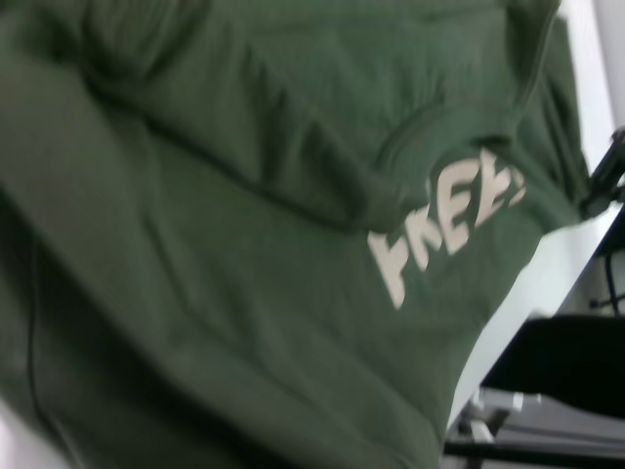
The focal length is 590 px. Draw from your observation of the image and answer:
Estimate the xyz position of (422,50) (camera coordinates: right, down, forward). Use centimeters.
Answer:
(7.3, -11.9, 37.8)

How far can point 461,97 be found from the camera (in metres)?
0.413

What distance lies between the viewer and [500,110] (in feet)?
1.514

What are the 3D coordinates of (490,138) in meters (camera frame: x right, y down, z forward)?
(0.138, -0.075, 0.446)

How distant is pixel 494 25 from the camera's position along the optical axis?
479mm

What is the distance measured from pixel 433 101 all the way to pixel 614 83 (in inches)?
21.94

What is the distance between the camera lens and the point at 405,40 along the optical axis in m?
0.363

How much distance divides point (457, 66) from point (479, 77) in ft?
0.127

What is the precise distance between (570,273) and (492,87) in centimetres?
20.3

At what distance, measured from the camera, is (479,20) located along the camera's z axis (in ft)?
1.500

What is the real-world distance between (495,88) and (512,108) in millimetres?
26

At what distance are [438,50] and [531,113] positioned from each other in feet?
0.535

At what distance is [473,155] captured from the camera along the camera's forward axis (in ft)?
1.389

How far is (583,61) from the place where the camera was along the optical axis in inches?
28.29

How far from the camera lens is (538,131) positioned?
20.41 inches

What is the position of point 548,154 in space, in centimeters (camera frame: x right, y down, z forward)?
(21.5, -7.4, 53.2)

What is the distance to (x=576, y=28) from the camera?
0.707 m
